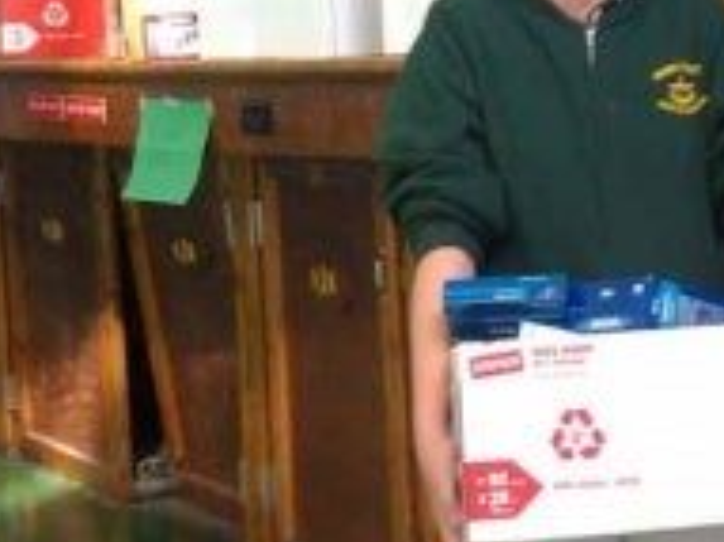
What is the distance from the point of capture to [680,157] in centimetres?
198

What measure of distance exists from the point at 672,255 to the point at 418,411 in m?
0.27

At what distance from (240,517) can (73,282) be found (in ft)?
2.67

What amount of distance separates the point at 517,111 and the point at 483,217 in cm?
10

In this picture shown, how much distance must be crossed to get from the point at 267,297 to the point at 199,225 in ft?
1.25

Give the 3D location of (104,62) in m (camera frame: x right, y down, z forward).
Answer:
(-0.48, -0.39, 4.17)

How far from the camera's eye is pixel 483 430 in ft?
5.76

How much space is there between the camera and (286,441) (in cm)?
400

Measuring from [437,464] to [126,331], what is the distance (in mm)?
2951

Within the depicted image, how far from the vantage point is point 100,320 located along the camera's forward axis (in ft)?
15.7

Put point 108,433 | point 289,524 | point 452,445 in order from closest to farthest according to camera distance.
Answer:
point 452,445 → point 289,524 → point 108,433

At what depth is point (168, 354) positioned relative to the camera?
456 centimetres

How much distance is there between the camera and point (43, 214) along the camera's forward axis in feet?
16.3

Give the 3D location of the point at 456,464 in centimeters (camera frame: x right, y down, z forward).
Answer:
(8, 16, 185)

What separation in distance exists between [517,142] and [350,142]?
146cm

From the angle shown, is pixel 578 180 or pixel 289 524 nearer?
pixel 578 180

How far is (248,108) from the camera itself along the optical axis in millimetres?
3712

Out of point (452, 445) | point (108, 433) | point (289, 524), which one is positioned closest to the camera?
point (452, 445)

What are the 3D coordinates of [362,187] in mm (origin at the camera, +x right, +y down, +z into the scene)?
(1, -135, 3557)

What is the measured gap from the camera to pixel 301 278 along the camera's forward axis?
12.6 feet

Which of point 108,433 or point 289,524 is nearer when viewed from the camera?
point 289,524

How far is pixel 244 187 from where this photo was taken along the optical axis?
3.96 metres
